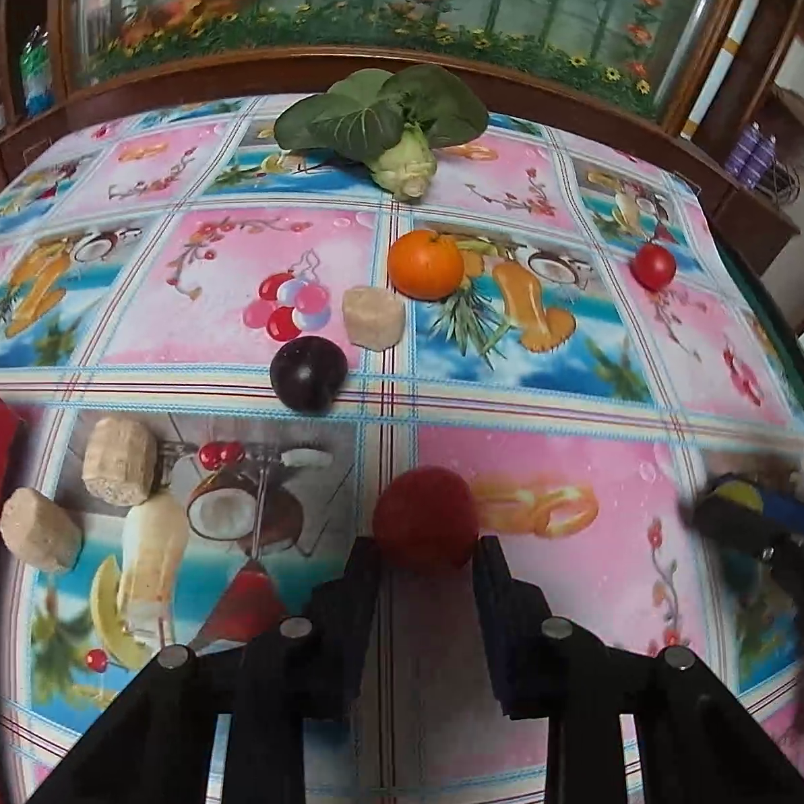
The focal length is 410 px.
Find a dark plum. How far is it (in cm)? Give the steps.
Pixel: (305, 380)
Edge pixels: (287, 408), (327, 339)
Size in the image = sqrt((327 - 287)**2 + (408 - 339)**2) = 80 px
Physical size ~ 2.7 cm
Distance from the camera = focal length * physical size / size in the image = 410 * 2.7 / 80 = 13.8 cm
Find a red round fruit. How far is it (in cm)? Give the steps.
Pixel: (426, 517)
Edge pixels: (374, 537), (477, 506)
Size in the image = sqrt((477 - 374)**2 + (537 - 506)**2) = 108 px
Physical size ~ 3.0 cm
Distance from the camera = focal length * physical size / size in the image = 410 * 3.0 / 108 = 11.4 cm
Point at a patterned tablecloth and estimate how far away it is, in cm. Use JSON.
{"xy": [565, 464], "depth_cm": 15.5}
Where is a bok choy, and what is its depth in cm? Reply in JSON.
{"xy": [389, 122], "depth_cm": 19.1}
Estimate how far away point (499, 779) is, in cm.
9.7
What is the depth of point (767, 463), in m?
0.184
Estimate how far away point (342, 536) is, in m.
0.127
